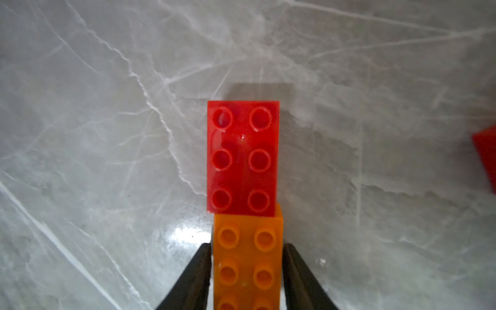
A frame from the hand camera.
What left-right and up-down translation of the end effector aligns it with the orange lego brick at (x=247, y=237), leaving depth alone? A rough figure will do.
left by 0 millimetres / up by 22 millimetres
